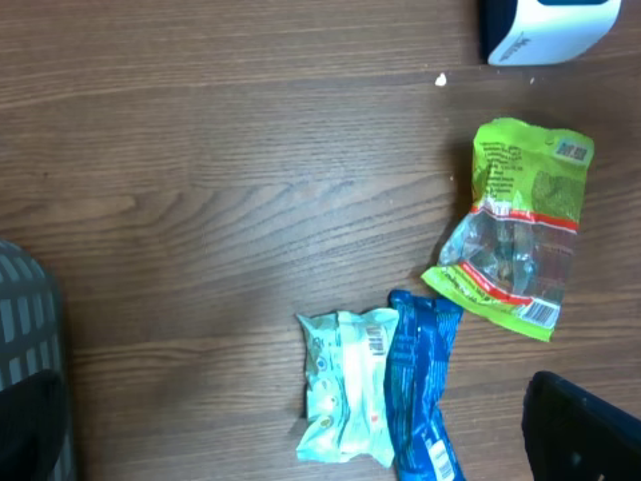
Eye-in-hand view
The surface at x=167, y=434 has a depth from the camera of 354 millimeters.
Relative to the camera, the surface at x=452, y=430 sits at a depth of 399 millimeters.
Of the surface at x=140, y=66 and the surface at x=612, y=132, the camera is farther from the surface at x=612, y=132.
